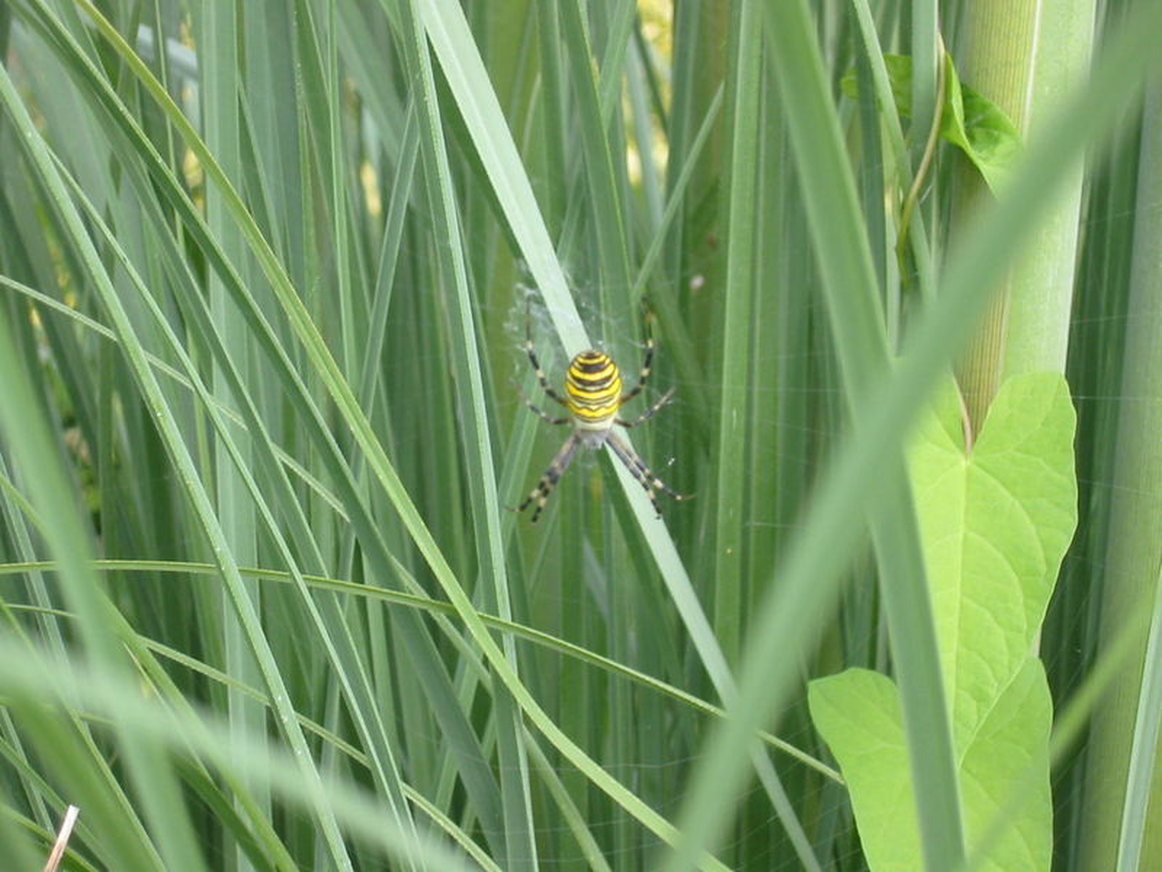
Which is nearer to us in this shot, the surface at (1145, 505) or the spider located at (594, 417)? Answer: the surface at (1145, 505)
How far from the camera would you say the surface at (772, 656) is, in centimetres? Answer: roughly 12.9 cm
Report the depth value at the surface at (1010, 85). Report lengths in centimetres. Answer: roughly 19.4 cm
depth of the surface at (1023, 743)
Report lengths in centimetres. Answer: roughly 18.8 cm
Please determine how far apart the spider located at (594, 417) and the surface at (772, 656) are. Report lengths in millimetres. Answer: roughly 171 mm
